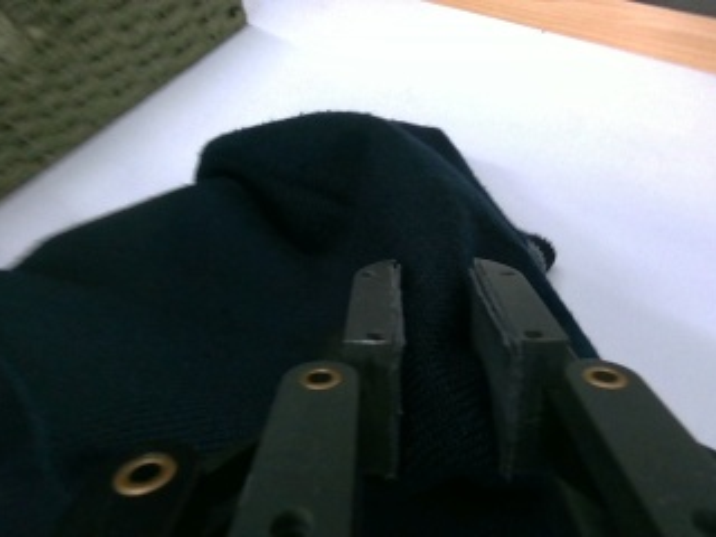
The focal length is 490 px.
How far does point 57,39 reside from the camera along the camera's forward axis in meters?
0.311

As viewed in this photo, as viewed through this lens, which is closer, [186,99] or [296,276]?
[296,276]

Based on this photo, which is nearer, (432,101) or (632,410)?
(632,410)

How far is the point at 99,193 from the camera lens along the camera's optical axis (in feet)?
1.041

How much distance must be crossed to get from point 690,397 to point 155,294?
208 mm

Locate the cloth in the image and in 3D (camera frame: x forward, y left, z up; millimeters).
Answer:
[256,258], at (184, 37, 4)

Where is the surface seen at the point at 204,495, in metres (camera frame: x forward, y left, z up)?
(0.061, 0.019, -0.028)

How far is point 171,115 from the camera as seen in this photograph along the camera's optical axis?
0.352 meters

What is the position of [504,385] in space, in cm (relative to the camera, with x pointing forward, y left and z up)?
(8.1, -2.5, -2.0)

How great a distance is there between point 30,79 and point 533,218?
0.311 m

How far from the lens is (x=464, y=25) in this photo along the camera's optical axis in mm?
352

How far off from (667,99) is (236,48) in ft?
1.016

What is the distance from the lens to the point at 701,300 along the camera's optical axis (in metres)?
0.203

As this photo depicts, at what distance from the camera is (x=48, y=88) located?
1.046ft

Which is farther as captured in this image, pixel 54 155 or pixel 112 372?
pixel 54 155

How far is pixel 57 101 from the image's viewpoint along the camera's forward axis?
0.326 meters

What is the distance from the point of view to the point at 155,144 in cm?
33.6

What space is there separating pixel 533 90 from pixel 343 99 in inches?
4.87
